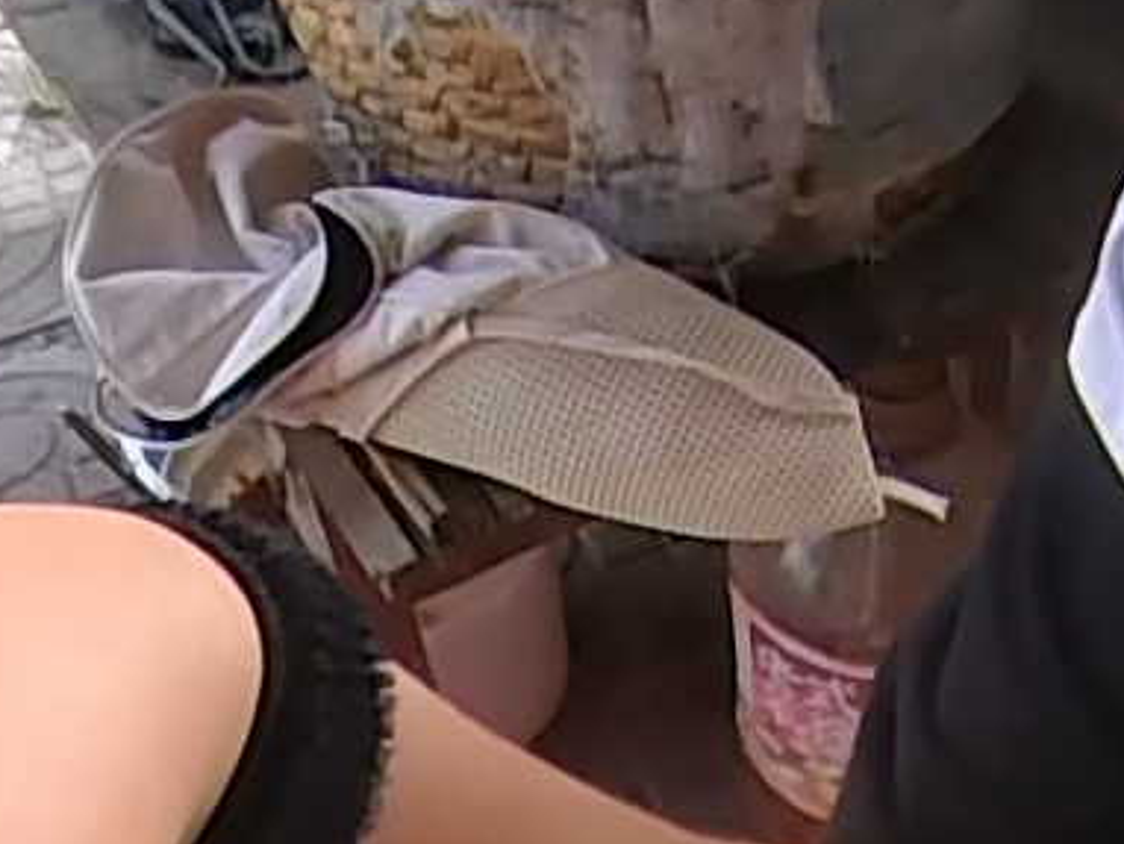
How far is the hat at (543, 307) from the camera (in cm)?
59.9
